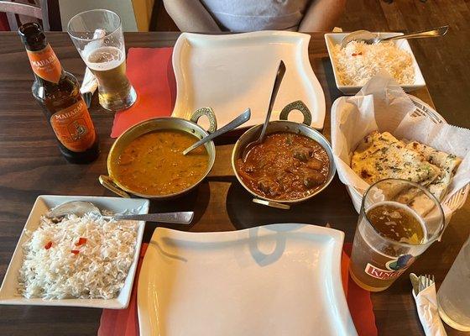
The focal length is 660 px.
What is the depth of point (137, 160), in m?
0.914
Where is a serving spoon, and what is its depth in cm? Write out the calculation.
Location: (96, 211)
Edges: (47, 212), (191, 219)
Size in pixels = sqrt((191 - 47)^2 + (219 - 212)^2) = 144 px
Physical size ≈ 18.9 cm
Distance = focal length * physical size / size in pixels = 660 * 18.9 / 144 = 86.6 cm
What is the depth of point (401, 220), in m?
0.795
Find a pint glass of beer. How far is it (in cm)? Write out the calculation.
Location: (393, 232)
Edges: (361, 286), (419, 185)
Size in pixels = sqrt((419 - 361)^2 + (286 - 185)^2) = 116 px
Physical size ≈ 14.0 cm
Distance = focal length * physical size / size in pixels = 660 * 14.0 / 116 = 79.7 cm
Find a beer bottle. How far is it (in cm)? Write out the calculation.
Location: (60, 98)
Edges: (27, 24), (87, 162)
Size in pixels = sqrt((87 - 27)^2 + (162 - 24)^2) = 150 px
Physical size ≈ 20.0 cm
Distance = focal length * physical size / size in pixels = 660 * 20.0 / 150 = 88.0 cm
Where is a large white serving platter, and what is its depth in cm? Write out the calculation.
Location: (244, 75)
Edges: (175, 71), (318, 81)
Size in pixels = sqrt((318 - 175)^2 + (81 - 71)^2) = 143 px
Physical size ≈ 23.6 cm
Distance = focal length * physical size / size in pixels = 660 * 23.6 / 143 = 108.9 cm
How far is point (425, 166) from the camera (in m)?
0.881
